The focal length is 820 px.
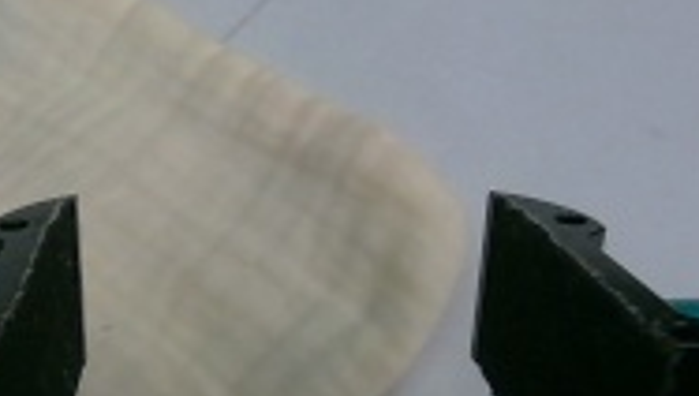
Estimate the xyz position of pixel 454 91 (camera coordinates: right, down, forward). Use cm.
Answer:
(2.1, -2.2, 17.9)

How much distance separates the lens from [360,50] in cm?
18.4

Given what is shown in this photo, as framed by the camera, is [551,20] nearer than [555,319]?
No

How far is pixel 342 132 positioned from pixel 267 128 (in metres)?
0.02

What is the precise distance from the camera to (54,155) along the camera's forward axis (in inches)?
6.50

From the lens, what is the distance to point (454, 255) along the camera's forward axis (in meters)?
0.16

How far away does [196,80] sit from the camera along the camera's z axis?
0.18 meters

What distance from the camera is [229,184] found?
0.16m

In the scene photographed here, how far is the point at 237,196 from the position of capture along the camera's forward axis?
162 mm

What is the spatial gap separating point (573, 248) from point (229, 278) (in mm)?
79

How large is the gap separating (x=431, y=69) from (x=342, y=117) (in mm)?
23

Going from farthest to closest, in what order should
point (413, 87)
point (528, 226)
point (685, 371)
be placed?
1. point (413, 87)
2. point (528, 226)
3. point (685, 371)

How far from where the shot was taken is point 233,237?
158 millimetres

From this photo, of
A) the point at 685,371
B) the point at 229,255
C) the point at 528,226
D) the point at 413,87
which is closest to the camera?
the point at 685,371

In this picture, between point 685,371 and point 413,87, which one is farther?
point 413,87

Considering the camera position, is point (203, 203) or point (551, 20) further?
point (551, 20)

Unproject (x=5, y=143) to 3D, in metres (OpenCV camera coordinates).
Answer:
(-0.074, -0.012, 0.166)

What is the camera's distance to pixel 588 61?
184 mm

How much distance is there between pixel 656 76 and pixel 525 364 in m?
0.11

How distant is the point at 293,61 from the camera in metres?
0.18

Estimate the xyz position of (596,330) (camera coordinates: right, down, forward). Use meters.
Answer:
(0.023, 0.013, 0.083)

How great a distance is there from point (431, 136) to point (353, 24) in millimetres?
34
